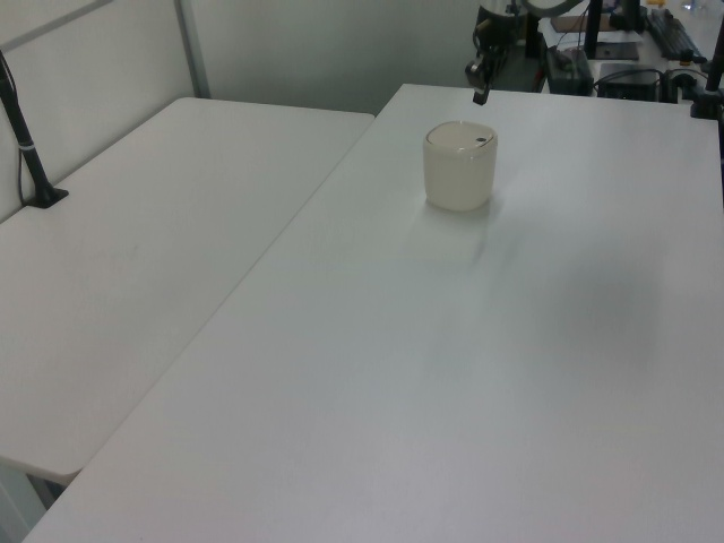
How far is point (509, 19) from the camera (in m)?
1.095
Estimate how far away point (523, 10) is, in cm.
107.5
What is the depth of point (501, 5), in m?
1.063
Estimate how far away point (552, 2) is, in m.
0.935
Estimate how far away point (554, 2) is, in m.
0.934
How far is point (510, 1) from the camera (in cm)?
105.7
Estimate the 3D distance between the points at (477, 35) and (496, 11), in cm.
6.0
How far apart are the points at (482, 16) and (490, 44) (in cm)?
4.6
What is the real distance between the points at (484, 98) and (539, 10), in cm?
27.3
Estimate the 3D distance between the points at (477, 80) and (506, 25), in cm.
10.0
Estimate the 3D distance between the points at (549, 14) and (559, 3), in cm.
2.5
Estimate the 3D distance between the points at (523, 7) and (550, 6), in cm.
13.8
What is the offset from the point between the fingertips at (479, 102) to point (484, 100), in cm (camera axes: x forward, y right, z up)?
-1.4, 0.8, 0.1
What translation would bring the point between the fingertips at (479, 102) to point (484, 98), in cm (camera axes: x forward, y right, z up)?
-1.6, 0.7, 0.2
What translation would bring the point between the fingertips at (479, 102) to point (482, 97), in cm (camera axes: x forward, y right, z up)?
-1.8, 0.3, 0.4
